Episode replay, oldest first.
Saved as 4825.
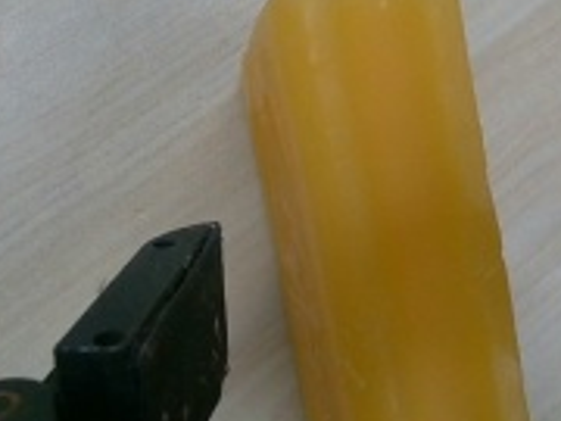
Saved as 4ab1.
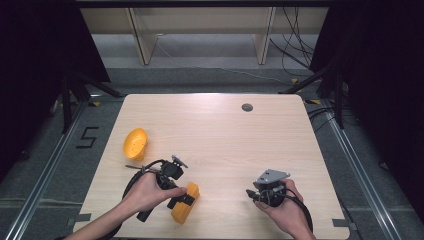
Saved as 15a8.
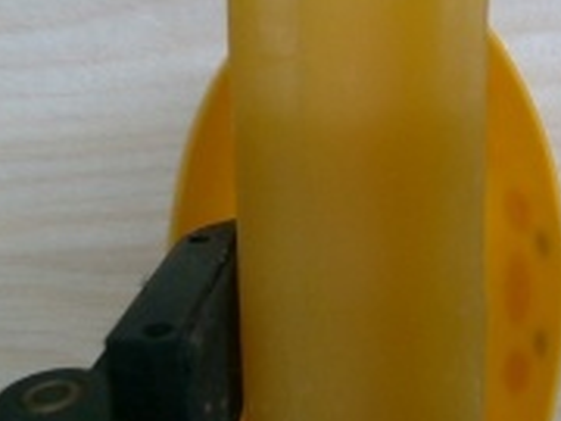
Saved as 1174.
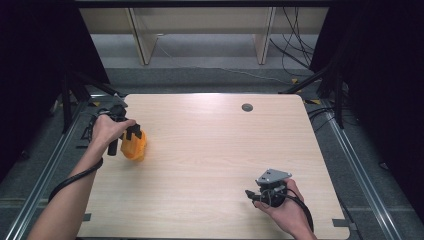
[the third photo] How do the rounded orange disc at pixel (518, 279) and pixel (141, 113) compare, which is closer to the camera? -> The nearer one is the rounded orange disc at pixel (518, 279).
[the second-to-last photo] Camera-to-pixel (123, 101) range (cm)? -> Depth: 17.6 cm.
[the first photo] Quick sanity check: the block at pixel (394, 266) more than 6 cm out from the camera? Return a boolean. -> True
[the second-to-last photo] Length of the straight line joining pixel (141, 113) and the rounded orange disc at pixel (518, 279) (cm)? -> Looks like 10.0 cm.
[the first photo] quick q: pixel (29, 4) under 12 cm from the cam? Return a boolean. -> False
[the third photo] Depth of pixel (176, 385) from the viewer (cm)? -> 7.1 cm.
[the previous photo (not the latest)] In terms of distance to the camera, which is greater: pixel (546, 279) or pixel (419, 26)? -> Looks like pixel (546, 279).
